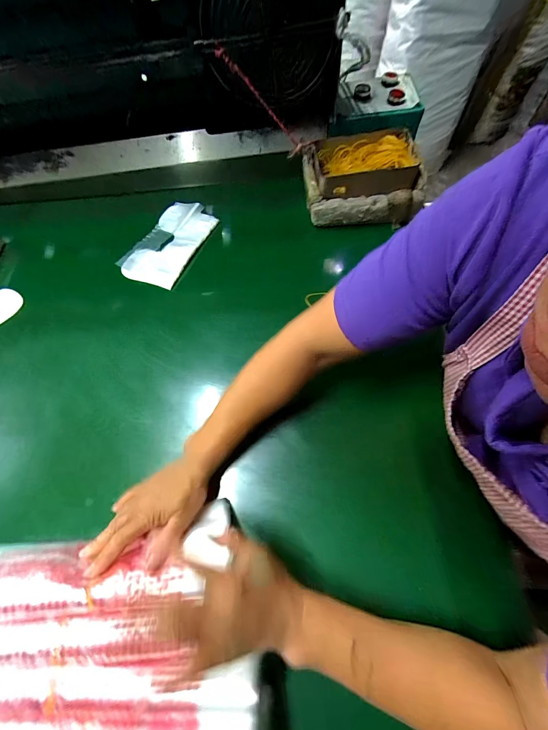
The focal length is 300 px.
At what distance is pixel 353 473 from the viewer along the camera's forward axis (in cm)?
40.6

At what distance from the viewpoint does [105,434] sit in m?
0.439

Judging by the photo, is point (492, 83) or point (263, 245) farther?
point (492, 83)

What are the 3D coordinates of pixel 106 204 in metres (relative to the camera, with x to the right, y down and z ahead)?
(-0.358, -0.345, 0.643)

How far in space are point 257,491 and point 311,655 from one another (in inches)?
6.65

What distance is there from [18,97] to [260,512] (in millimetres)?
762

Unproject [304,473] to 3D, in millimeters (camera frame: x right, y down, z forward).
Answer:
(41, 146, 403)

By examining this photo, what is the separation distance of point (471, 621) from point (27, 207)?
1001 millimetres

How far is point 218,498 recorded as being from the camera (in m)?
0.385

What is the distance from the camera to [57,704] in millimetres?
263

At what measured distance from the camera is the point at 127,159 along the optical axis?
583mm

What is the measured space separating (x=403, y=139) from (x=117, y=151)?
526 mm

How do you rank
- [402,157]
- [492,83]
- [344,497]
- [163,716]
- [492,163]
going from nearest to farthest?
[492,163], [163,716], [344,497], [402,157], [492,83]

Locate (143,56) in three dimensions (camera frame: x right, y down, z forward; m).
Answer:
(-0.197, -0.465, 0.452)

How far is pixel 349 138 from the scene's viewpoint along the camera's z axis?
0.526m

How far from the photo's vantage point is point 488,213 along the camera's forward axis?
19.8 cm

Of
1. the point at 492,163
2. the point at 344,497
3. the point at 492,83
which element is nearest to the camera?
the point at 492,163

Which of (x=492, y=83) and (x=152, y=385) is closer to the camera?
(x=152, y=385)

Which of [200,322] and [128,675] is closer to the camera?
[128,675]

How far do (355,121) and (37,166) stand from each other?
600 millimetres

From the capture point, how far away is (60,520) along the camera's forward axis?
394 mm

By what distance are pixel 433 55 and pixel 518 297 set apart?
1.455 meters

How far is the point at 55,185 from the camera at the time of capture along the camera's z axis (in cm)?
60.8
